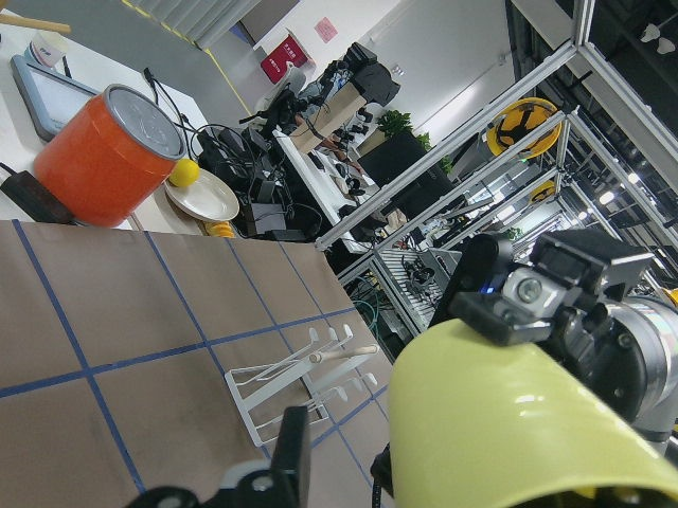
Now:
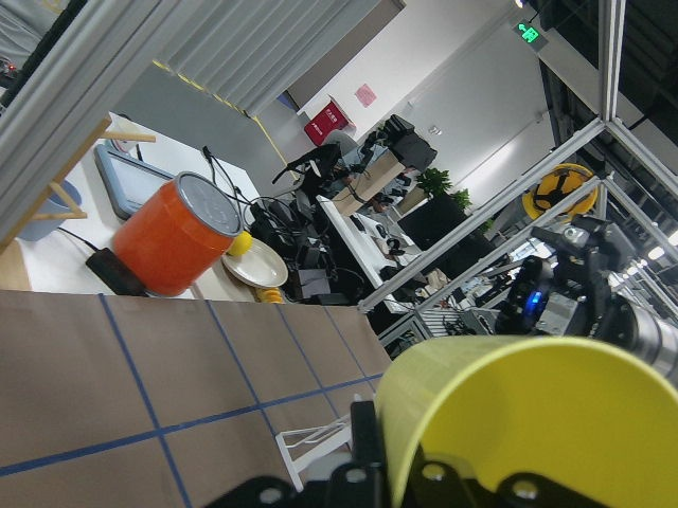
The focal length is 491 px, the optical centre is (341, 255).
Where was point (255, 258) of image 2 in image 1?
[203, 190]
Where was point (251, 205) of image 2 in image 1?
[199, 133]
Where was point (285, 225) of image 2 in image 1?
[236, 156]
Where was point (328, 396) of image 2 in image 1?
[283, 333]
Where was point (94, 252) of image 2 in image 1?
[10, 175]
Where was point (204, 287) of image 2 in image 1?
[145, 219]
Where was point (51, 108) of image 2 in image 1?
out of view
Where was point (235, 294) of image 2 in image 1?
[180, 227]
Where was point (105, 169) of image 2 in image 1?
[24, 84]
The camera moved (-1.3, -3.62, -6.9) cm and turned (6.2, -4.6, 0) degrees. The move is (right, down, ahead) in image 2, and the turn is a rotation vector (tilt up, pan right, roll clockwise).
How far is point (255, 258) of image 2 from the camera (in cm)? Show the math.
In image 1: (203, 190)
Lens distortion: small
Without the rotation = (203, 190) rotated by (-6.2, 4.6, 0) degrees = (246, 244)
Disparity in y = 244 - 258 = -14 px
Pixels from centre = 244 - 255 = -11 px
Depth = (focal length * move down - pixels from centre * move ahead) / disparity = (491 * (-3.62) - (-11) * (-6.9)) / (-14) = (-1777.42 - 75.9) / (-14) = -1853.32 / (-14) = 132.4 cm
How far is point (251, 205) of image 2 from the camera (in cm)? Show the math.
In image 1: (199, 133)
Lens distortion: small
Without the rotation = (199, 133) rotated by (-6.2, 4.6, 0) degrees = (243, 190)
Disparity in y = 190 - 205 = -15 px
Pixels from centre = 190 - 255 = -65 px
Depth = (focal length * move down - pixels from centre * move ahead) / disparity = (491 * (-3.62) - (-65) * (-6.9)) / (-15) = (-1777.42 - 448.5) / (-15) = -2225.92 / (-15) = 148.4 cm
